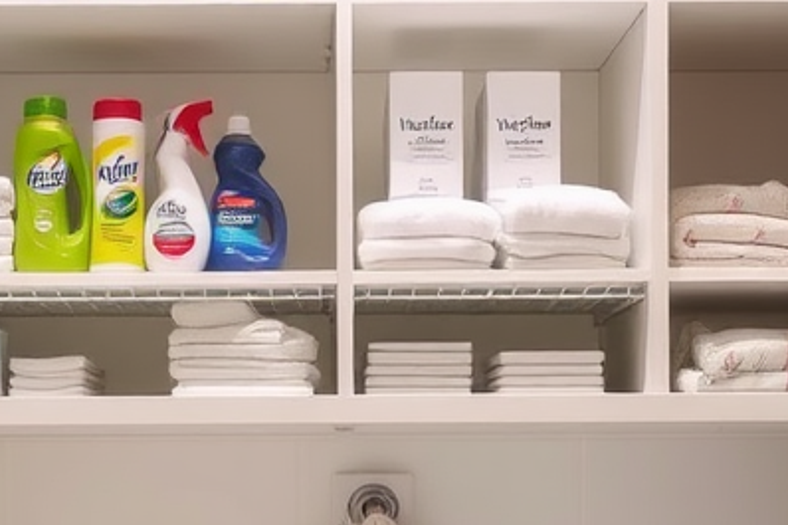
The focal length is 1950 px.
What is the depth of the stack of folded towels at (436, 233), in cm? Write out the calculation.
Opposite edges: (357, 231), (500, 230)
True size ≈ 15.3 cm
Size in the image = √((500 − 357)² + (231 − 230)²) = 143 px
Distance = focal length × true size / size in the image = 1950 × 15.3 / 143 = 208.6 cm
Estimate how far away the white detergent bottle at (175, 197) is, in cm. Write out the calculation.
Opposite edges: (179, 107), (178, 273)
True size ≈ 18.4 cm
Size in the image = √((179 − 178)² + (273 − 107)²) = 166 px
Distance = focal length × true size / size in the image = 1950 × 18.4 / 166 = 216.1 cm
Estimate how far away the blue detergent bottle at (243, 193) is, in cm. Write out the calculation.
Opposite edges: (243, 115), (243, 271)
True size ≈ 17.4 cm
Size in the image = 271 − 115 = 156 px
Distance = focal length × true size / size in the image = 1950 × 17.4 / 156 = 217.5 cm
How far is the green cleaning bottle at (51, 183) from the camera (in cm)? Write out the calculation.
Opposite edges: (52, 94), (51, 271)
True size ≈ 19.8 cm
Size in the image = √((52 − 51)² + (271 − 94)²) = 177 px
Distance = focal length × true size / size in the image = 1950 × 19.8 / 177 = 218.1 cm
